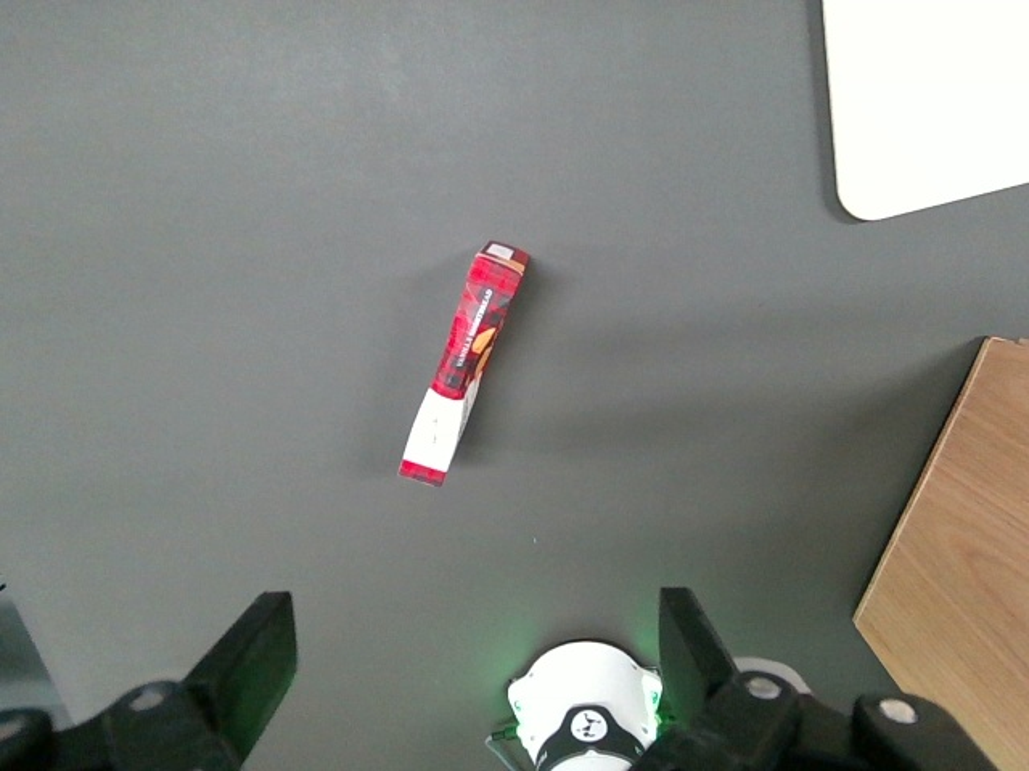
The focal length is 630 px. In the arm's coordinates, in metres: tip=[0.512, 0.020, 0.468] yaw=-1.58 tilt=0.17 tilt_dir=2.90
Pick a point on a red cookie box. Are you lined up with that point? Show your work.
Red cookie box: at (465, 363)
Where the gripper would land: (521, 290)
Gap right in the image: about -0.047 m
Gap up in the image: about -0.049 m
Image right, in the arm's axes = (cos(yaw), sin(yaw)) = (cos(-1.58), sin(-1.58)) = (-0.009, -1.000)
Image up, in the arm's axes = (-sin(yaw), cos(yaw)) = (1.000, -0.009)
Move = gap right * image right + gap up * image up = -0.047 * (-0.009, -1.000) + (-0.049) * (1.000, -0.009) = (-0.049, 0.047) m
Target = tip + move = (0.512, 0.020) + (-0.049, 0.047) = (0.463, 0.067) m
Distance to move = sqrt((-0.049)^2 + 0.047^2) = 0.068 m
Lined up (within 0.02 m)? 0.068 >= 0.02, so no
